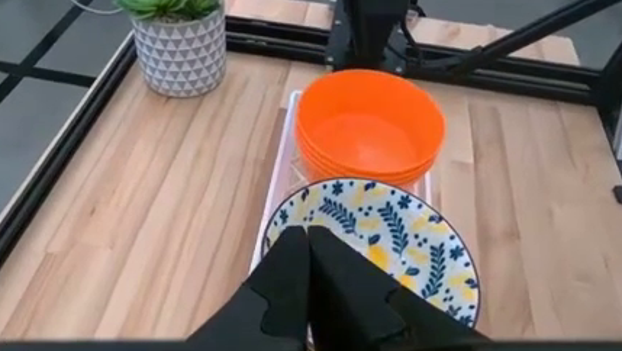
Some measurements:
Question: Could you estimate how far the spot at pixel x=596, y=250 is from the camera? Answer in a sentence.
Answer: The camera sees the spot at pixel x=596, y=250 at a depth of 23.1in.

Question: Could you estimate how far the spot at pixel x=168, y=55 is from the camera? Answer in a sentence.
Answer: The camera sees the spot at pixel x=168, y=55 at a depth of 24.8in.

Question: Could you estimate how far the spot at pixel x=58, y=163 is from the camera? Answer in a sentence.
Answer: The camera sees the spot at pixel x=58, y=163 at a depth of 22.9in.

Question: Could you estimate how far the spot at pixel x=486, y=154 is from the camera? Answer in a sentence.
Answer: The camera sees the spot at pixel x=486, y=154 at a depth of 26.6in.

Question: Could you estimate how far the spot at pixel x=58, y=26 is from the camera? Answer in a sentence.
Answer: The camera sees the spot at pixel x=58, y=26 at a depth of 89.1in.

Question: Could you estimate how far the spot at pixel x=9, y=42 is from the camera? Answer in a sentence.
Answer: The camera sees the spot at pixel x=9, y=42 at a depth of 84.7in.

